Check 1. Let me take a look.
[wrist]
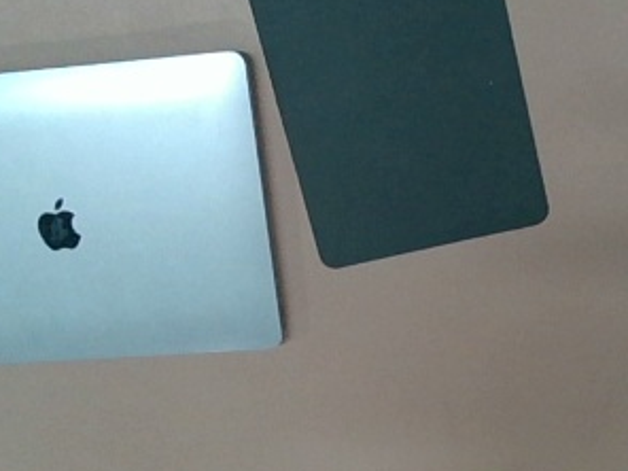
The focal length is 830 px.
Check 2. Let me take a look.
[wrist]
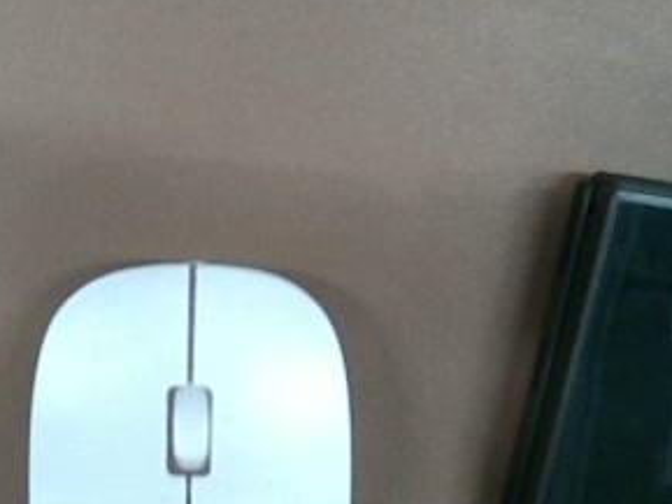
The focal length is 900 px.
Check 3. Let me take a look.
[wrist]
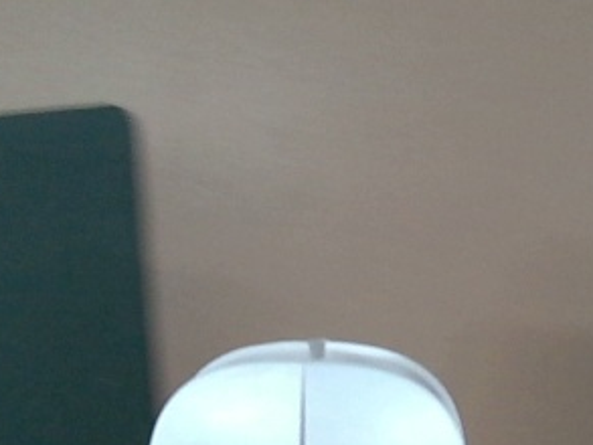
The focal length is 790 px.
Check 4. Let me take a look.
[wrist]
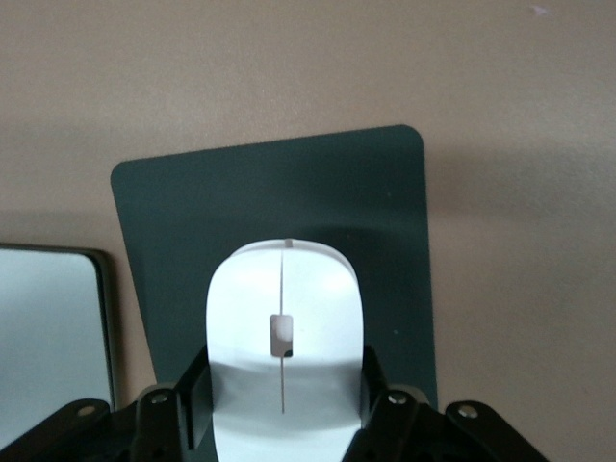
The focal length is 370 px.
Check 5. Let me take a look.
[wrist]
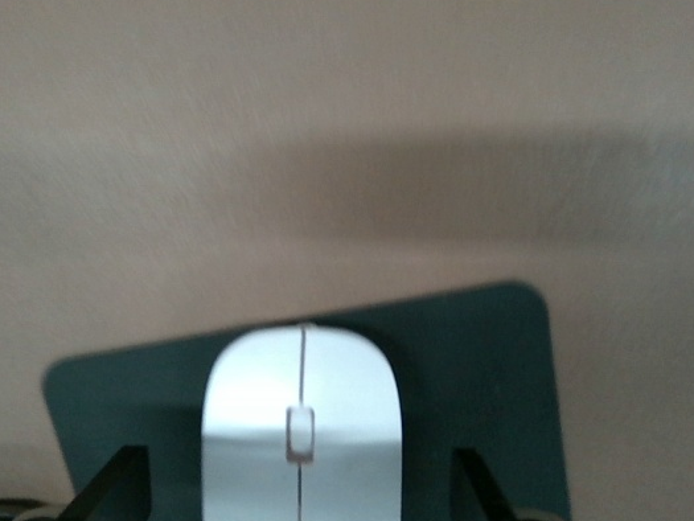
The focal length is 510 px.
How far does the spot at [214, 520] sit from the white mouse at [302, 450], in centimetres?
3.4
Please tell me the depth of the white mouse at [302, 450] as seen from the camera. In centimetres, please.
14.5
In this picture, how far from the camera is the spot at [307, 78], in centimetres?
15.1
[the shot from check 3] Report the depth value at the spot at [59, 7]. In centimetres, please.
31.6
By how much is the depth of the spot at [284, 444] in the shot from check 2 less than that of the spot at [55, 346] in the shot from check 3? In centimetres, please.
17.0
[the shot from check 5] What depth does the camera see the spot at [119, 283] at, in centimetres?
16.2
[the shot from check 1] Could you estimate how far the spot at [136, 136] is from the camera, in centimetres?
58.0
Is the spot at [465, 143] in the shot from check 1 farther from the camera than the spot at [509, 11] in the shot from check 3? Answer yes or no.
Yes
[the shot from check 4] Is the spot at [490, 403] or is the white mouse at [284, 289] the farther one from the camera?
spot at [490, 403]
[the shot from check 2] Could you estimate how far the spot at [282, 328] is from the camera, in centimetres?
15.2
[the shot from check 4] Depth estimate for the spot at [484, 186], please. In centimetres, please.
18.2
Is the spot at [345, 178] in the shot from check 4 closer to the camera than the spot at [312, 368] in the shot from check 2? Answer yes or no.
No
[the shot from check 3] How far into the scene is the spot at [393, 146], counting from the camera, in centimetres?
28.3
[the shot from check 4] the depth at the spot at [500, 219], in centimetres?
18.5
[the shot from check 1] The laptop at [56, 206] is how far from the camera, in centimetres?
60.5
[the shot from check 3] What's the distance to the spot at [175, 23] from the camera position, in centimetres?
30.4
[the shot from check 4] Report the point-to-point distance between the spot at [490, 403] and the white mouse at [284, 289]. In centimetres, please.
15.2
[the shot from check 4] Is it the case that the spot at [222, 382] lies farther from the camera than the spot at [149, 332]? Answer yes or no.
No
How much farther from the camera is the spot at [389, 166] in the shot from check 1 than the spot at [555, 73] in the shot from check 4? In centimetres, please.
39.9
